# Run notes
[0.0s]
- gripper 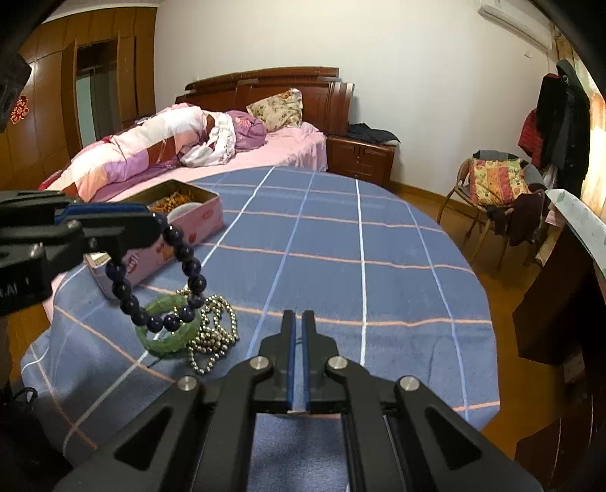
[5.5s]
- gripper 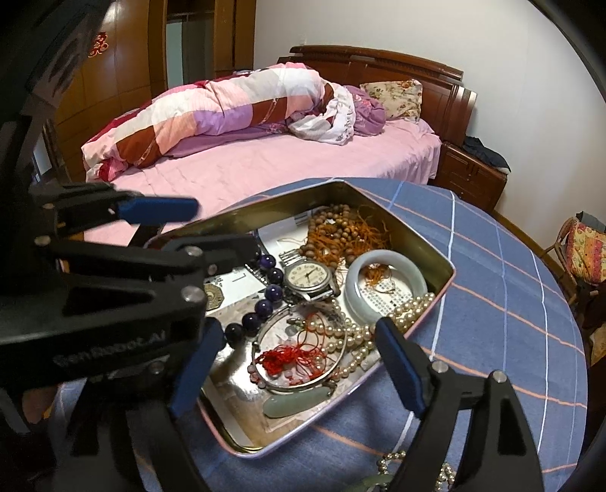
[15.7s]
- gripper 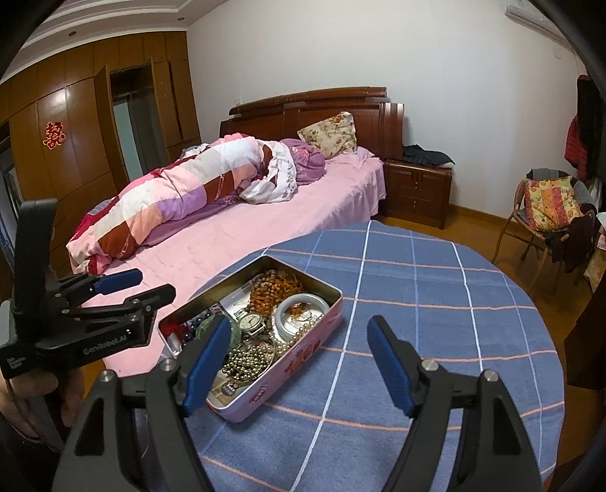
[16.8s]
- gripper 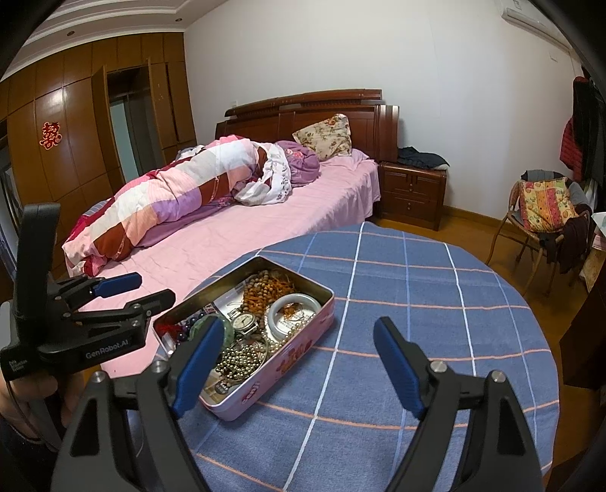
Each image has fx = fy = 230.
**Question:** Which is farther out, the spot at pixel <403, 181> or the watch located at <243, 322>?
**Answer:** The spot at pixel <403, 181> is the farther one.

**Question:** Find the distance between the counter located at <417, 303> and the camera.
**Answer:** The counter located at <417, 303> sits about 0.30 m away.

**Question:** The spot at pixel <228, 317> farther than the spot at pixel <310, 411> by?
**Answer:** 0.11 m behind.

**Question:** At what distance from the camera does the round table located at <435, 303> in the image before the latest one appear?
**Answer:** Roughly 0.29 m from the viewpoint.

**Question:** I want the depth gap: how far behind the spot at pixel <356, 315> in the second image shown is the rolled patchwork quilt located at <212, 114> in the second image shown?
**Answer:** 0.53 m behind.

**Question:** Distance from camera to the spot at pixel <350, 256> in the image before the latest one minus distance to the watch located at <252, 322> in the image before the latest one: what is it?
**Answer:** The spot at pixel <350, 256> in the image before the latest one is farther by 0.12 m.

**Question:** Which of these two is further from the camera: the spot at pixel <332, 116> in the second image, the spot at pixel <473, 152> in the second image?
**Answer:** Looks like the spot at pixel <473, 152> in the second image.

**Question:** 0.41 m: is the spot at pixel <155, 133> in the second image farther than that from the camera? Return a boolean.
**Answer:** true

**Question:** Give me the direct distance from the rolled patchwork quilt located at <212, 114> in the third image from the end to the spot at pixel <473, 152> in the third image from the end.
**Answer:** Around 1.64 m, point to point.

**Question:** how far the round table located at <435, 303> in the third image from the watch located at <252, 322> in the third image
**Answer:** They're about 0.26 m apart.

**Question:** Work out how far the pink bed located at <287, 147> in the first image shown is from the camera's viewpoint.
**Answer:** Maybe 1.30 m.

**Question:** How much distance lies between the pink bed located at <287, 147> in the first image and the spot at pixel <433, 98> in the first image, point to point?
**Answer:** Around 1.38 m.

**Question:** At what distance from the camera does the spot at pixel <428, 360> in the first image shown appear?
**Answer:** It's about 0.16 m away.

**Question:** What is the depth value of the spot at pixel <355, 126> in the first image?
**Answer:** I'd estimate 1.72 m.

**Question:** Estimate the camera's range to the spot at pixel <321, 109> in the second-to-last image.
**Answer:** The camera is 1.72 m from the spot at pixel <321, 109> in the second-to-last image.

